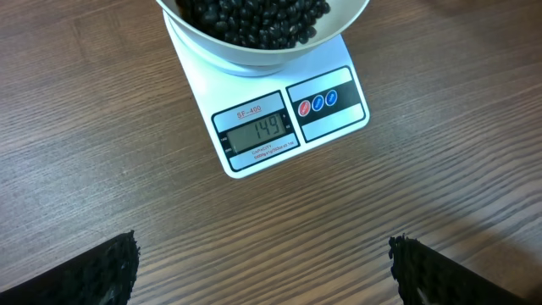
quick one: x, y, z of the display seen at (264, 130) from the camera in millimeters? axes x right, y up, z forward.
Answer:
(-7, 21, 252)
